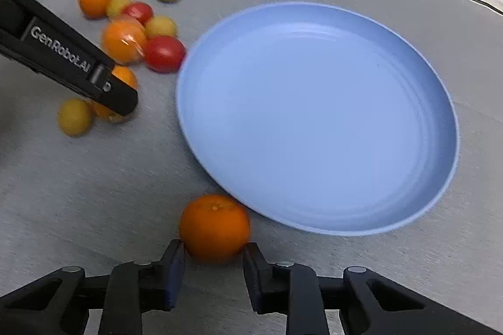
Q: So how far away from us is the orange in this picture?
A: Roughly 135 millimetres.
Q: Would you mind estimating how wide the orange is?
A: Probably around 32 millimetres.
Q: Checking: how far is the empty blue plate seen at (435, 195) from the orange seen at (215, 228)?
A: roughly 133 millimetres
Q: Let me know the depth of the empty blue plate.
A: The camera is 160 millimetres from the empty blue plate.
